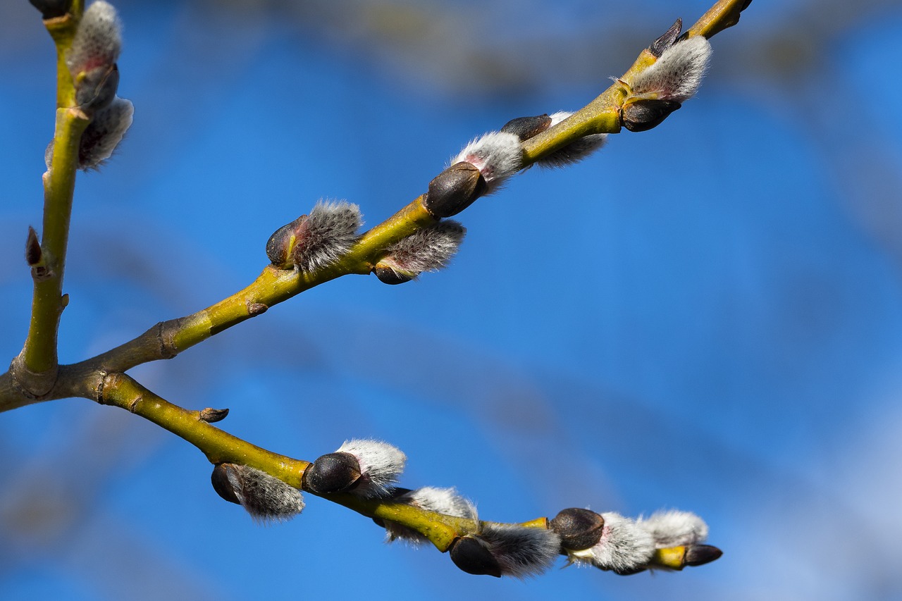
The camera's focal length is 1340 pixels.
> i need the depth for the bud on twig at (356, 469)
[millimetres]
177
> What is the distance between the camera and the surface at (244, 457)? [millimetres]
178
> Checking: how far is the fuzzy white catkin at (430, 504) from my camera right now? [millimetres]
183
